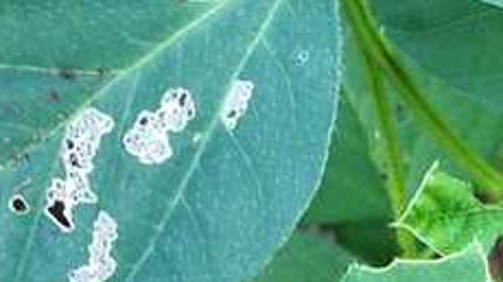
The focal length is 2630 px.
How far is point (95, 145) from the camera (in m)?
0.300
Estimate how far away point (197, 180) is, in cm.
29.8
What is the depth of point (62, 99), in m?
0.299
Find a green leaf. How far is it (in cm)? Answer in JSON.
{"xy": [79, 125], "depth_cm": 29.9}
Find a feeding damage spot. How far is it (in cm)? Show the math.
Pixel: (77, 167)
Edge pixels: (60, 228), (95, 108)
Span in the image = sqrt((95 - 60)^2 + (228 - 108)^2) = 125 px
Physical span: about 1.4 cm
Depth = focal length * physical span / span in the image = 2630 * 1.4 / 125 = 29.5 cm
